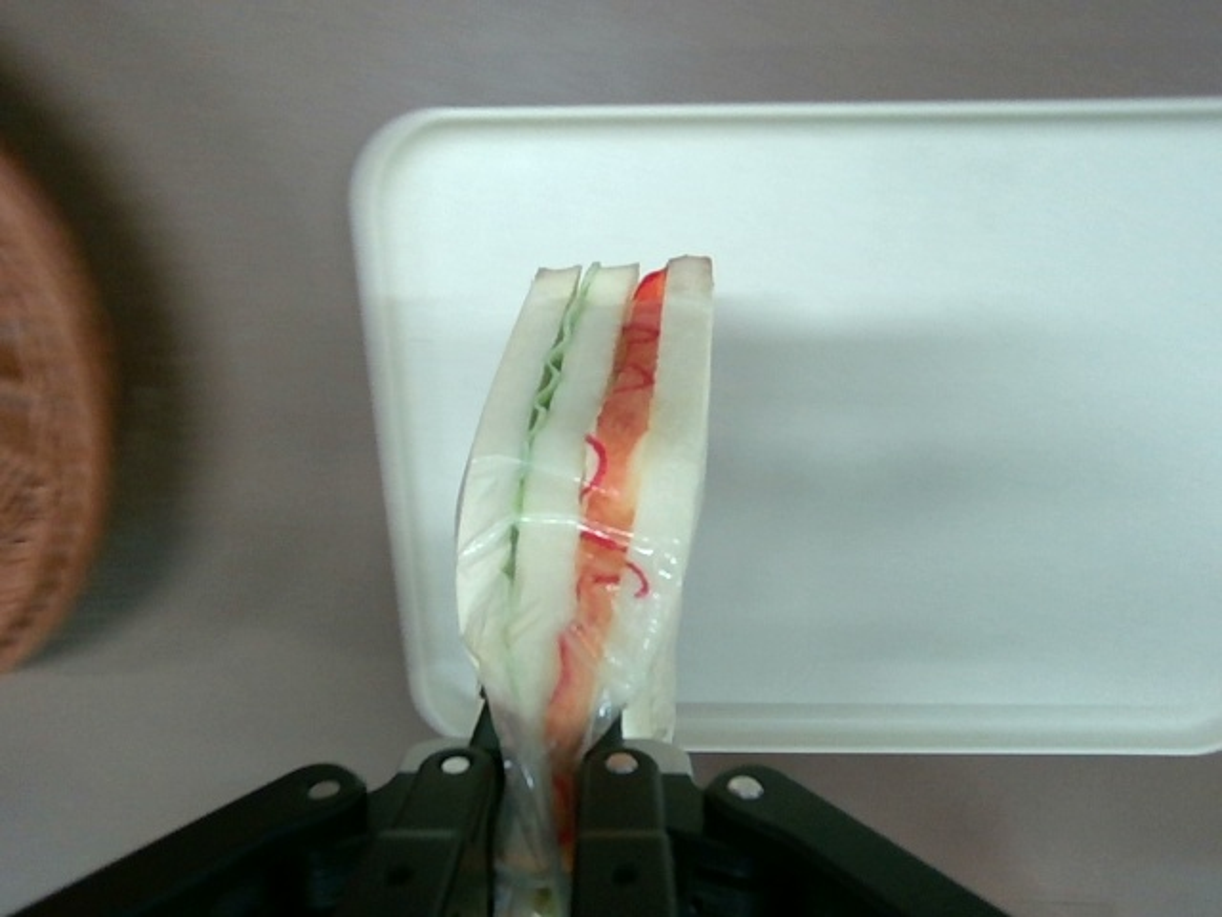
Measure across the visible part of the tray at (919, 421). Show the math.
Physical size ≈ 27.5 cm
Edge pixels: (785, 106), (785, 749)
Size in the image = 749 − 106 = 643 px
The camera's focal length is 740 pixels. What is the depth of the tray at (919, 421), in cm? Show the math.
Distance from the camera = focal length × physical size / size in the image = 740 × 27.5 / 643 = 31.6 cm
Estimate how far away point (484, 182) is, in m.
0.27
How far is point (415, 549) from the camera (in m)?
0.32
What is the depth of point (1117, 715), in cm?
33.8
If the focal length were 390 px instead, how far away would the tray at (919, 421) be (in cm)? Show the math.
Distance from the camera = focal length × physical size / size in the image = 390 × 27.5 / 643 = 16.7 cm
